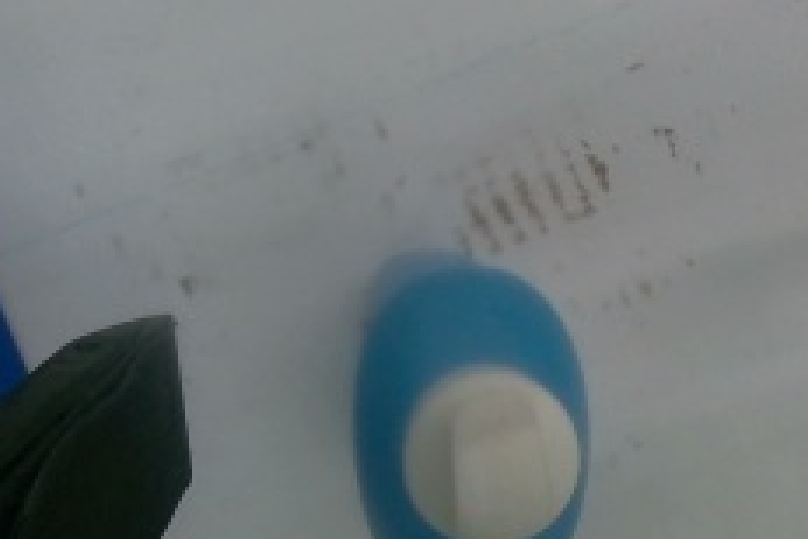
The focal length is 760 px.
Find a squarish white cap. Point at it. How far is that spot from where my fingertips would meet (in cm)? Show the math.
Where the fingertips would meet: pixel (499, 348), depth: about 11.4 cm
Squarish white cap: pixel (491, 456), depth: about 13.9 cm
Forward = object depth - fingertip depth = 13.9 - 11.4 = 2.5 cm
Right of the fingertips: about 0.1 cm
Down from the fingertips: about 2.1 cm
Total distance = sqrt(forward^2 + right^2 + down^2) = sqrt(2.5^2 + 0.1^2 + 2.1^2) = 3.3 cm
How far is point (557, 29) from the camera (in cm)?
32.4
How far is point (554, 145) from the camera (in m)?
0.33
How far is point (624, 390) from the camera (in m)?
0.34
